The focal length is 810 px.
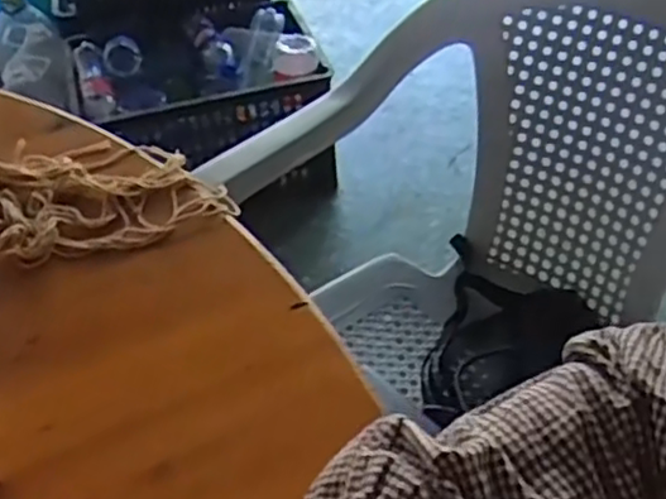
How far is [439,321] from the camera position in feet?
3.126

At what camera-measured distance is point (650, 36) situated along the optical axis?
0.769m

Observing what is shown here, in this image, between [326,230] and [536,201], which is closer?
[536,201]

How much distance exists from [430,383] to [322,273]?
71.8cm

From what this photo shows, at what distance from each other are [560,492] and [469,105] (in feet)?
5.672

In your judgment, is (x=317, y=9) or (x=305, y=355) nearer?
(x=305, y=355)

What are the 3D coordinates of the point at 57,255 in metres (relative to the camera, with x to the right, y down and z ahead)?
(-0.172, 0.004, 0.505)

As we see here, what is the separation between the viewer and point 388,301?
96.6 cm

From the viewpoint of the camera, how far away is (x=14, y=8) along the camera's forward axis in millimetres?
1664

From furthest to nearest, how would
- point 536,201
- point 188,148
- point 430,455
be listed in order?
point 188,148 > point 536,201 > point 430,455

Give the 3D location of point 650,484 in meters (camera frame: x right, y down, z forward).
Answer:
(0.129, 0.095, 0.337)

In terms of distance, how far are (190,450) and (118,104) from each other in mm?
1210

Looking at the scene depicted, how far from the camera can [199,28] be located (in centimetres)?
164.5

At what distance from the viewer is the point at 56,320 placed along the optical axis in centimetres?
46.1

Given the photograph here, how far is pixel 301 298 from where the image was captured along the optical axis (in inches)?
18.70

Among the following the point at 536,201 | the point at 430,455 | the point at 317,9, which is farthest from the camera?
the point at 317,9

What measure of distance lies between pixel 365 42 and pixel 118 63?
92.2 cm

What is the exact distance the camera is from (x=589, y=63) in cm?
81.9

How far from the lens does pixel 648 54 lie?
2.543 ft

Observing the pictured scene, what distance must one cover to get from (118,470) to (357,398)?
12.2cm

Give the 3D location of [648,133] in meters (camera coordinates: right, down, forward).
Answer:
(0.309, -0.114, 0.791)

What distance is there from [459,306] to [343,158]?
831 mm

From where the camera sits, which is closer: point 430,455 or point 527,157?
point 430,455
